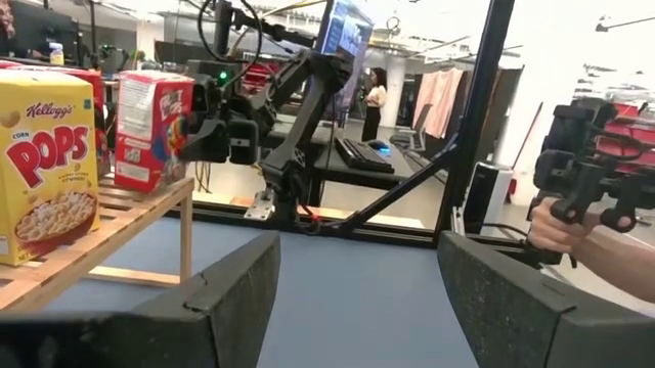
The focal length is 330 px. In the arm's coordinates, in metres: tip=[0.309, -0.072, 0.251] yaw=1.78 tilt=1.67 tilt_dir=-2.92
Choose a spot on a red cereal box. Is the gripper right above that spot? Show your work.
Red cereal box: at (103, 152)
Spot straight below the gripper: below the picture
Gap right in the picture ≈ -0.273 m
Gap up in the picture ≈ 0.287 m
Picture right, in the arm's axes = (cos(yaw), sin(yaw)) = (cos(1.78), sin(1.78)) = (-0.208, 0.978)
Picture up, in the arm's axes = (-sin(yaw), cos(yaw)) = (-0.978, -0.208)
Move = gap right × picture right + gap up × picture up = -0.273 × (-0.208, 0.978) + 0.287 × (-0.978, -0.208) = (-0.224, -0.327) m
New position = tip + move = (0.309, -0.072) + (-0.224, -0.327) = (0.085, -0.399) m
Length of the move = √((-0.224)² + (-0.327)²) = 0.396 m
Lined up (within 0.02 m)? 0.396 ≥ 0.02, so no
